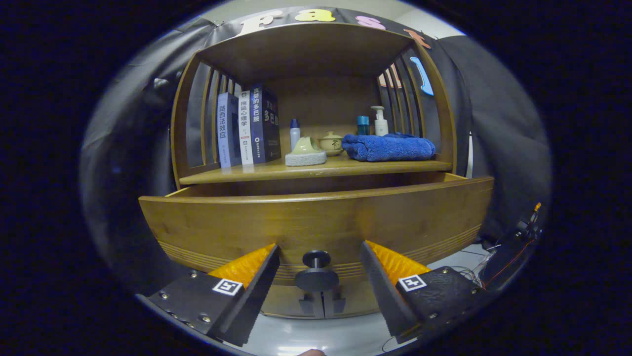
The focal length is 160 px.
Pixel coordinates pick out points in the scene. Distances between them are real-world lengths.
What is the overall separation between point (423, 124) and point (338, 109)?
32.0 cm

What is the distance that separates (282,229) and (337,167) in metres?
0.139

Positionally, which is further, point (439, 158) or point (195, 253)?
point (439, 158)

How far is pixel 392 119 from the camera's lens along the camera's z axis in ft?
1.482

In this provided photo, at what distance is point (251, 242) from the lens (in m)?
0.143

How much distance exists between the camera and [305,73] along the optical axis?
1.506 ft

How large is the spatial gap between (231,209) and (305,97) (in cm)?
54.0

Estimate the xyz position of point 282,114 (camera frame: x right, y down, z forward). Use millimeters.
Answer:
(-131, -286, 519)

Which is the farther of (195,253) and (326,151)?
(326,151)

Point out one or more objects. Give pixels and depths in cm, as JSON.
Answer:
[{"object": "lidded ceramic jar", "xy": [331, 144], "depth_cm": 44.5}, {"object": "small white bottle", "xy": [294, 134], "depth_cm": 44.2}, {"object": "folded blue towel", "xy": [388, 146], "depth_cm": 26.5}, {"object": "pale sponge-like block", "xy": [306, 157], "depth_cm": 27.0}, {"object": "drawer knob", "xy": [316, 273], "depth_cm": 11.5}, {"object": "teal-capped bottle", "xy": [362, 125], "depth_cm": 46.3}]

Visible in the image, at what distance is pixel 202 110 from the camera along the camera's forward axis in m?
0.280

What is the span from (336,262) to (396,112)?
0.506 meters

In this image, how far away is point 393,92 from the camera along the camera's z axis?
417 millimetres

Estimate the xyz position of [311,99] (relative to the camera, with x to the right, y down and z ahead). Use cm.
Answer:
(-2.7, -35.3, 51.1)

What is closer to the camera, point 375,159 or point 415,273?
point 415,273

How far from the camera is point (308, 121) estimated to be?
53.0 centimetres

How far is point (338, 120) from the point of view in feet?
1.753

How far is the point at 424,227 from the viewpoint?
0.148 metres
